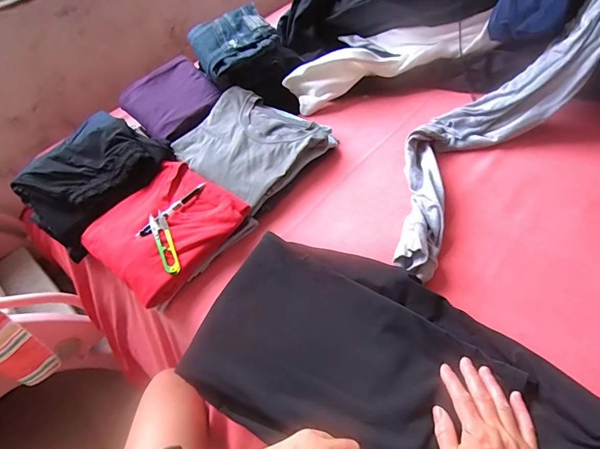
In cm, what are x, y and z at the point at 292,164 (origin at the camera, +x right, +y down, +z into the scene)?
(-1.4, -11.3, 69.9)

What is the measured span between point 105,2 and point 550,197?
3.811 feet

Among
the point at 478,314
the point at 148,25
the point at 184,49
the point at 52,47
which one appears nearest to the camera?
the point at 478,314

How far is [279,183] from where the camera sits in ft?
2.241

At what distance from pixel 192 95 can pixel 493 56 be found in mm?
647

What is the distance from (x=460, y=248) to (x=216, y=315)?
0.380m

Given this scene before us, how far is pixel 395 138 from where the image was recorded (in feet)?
2.495

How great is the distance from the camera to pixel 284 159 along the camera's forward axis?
701 millimetres

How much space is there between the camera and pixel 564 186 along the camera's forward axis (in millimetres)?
631

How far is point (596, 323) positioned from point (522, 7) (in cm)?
54.5

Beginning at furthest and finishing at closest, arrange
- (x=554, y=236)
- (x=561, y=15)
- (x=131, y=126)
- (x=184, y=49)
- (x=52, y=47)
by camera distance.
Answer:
1. (x=184, y=49)
2. (x=52, y=47)
3. (x=131, y=126)
4. (x=561, y=15)
5. (x=554, y=236)

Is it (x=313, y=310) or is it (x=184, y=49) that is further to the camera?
(x=184, y=49)

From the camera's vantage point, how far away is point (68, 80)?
3.413ft

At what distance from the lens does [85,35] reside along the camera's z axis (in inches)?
40.23

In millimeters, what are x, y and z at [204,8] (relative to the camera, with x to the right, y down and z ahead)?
(-315, -714, 1237)

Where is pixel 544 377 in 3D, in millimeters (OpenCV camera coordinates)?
(282, 177, 432)

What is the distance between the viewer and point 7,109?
3.144 ft

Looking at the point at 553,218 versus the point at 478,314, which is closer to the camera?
the point at 478,314

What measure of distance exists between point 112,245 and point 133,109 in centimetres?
39.4

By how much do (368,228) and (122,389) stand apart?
2.707 ft

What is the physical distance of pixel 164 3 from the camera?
1.117 meters

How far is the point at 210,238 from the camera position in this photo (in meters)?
0.604

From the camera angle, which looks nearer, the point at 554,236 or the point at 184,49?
the point at 554,236
